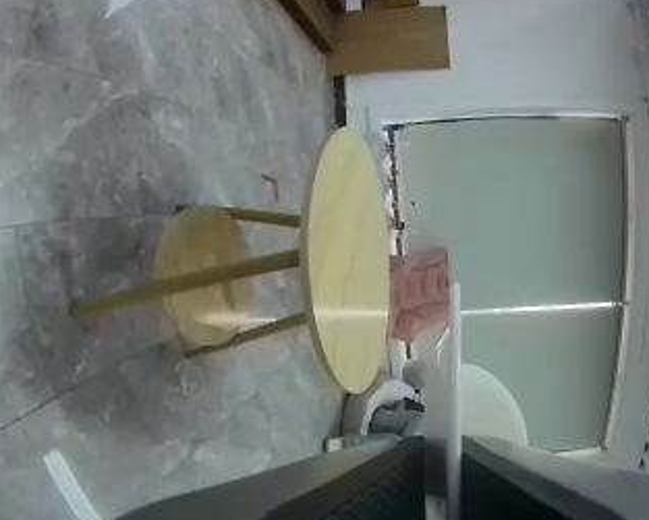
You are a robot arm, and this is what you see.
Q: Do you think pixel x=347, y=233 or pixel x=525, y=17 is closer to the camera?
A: Pixel x=347, y=233, it seems.
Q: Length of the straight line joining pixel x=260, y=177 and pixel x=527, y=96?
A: My estimate is 2.03 m.
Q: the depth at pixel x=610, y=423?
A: The camera is 1.90 m from pixel x=610, y=423.
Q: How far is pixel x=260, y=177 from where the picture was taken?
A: That's 1.55 m.
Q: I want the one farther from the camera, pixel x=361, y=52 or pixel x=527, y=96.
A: Pixel x=361, y=52, by depth.
